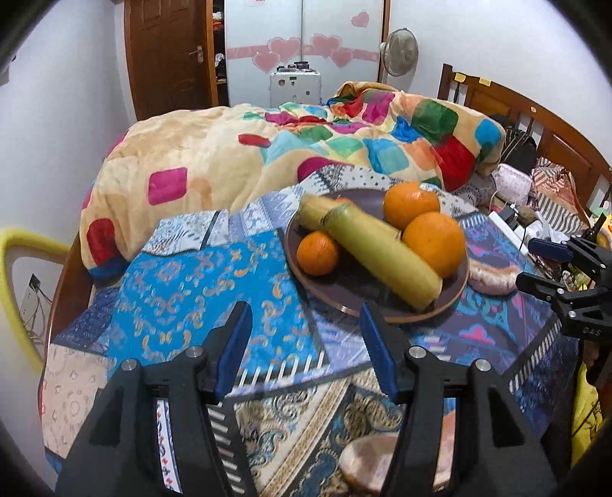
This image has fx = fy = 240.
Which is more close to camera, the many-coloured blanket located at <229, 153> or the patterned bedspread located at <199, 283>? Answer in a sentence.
Comparing the many-coloured blanket located at <229, 153> with the patterned bedspread located at <199, 283>, the nearer to the camera is the patterned bedspread.
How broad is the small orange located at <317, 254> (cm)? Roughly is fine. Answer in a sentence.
The small orange located at <317, 254> is approximately 3 centimeters in width.
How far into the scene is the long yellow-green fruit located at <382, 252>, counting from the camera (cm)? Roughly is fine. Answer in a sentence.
The long yellow-green fruit located at <382, 252> is at a depth of 17 centimeters.
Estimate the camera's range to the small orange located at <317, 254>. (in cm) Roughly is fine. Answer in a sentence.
The small orange located at <317, 254> sits 19 centimeters from the camera.
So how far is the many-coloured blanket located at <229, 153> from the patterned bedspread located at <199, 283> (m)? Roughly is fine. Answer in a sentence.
The many-coloured blanket located at <229, 153> and the patterned bedspread located at <199, 283> are 0.34 meters apart.
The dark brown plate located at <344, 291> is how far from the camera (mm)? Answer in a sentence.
The z-distance from the camera to the dark brown plate located at <344, 291> is 197 millimeters.
